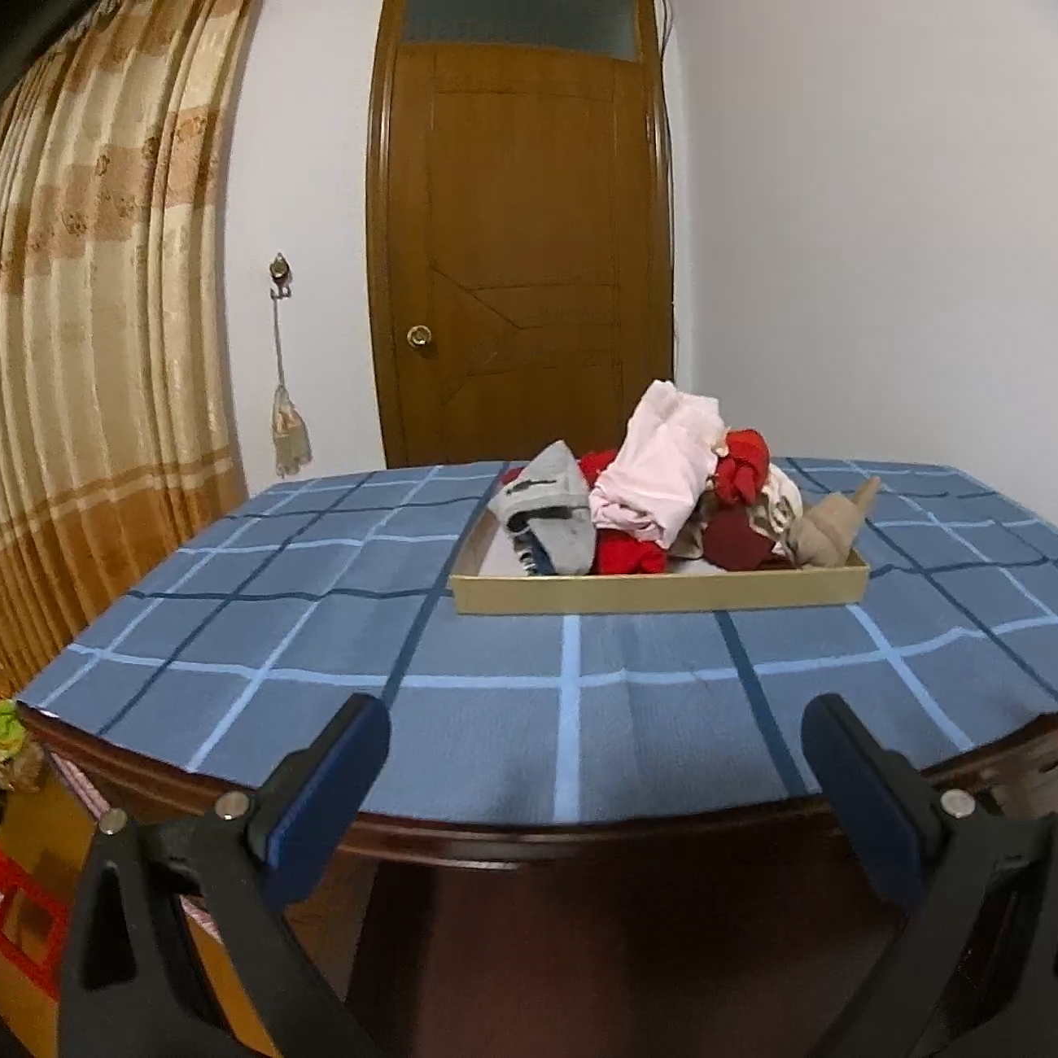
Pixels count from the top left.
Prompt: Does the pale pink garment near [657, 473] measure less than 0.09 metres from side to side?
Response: yes

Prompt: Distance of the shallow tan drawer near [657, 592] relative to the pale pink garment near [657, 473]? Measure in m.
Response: Around 0.083 metres.

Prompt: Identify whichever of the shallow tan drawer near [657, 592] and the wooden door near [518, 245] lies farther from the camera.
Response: My answer is the wooden door.

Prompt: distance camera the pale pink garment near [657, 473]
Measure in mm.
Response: The pale pink garment near [657, 473] sits about 343 millimetres away.

